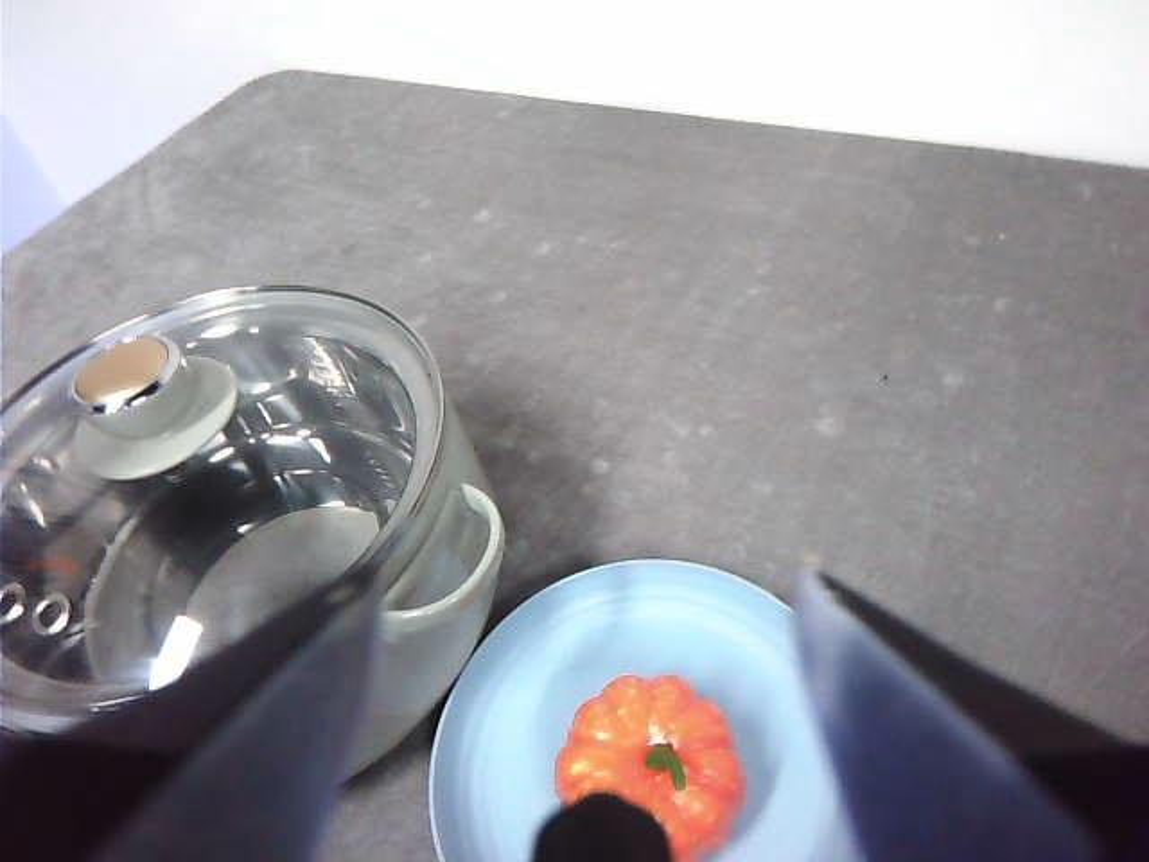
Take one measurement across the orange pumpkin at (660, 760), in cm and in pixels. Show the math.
Physical size ≈ 7.5 cm
Edges: (575, 715), (740, 802)
Size in the image = √((740 - 575)² + (802 - 715)²) = 187 px
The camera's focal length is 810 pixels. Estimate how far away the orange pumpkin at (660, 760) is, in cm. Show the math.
Distance from the camera = focal length × physical size / size in the image = 810 × 7.5 / 187 = 32.5 cm
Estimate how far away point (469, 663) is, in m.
0.40
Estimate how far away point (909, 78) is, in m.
0.67
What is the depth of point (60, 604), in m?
0.40
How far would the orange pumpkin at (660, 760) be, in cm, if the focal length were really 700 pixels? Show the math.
Distance from the camera = focal length × physical size / size in the image = 700 × 7.5 / 187 = 28.1 cm
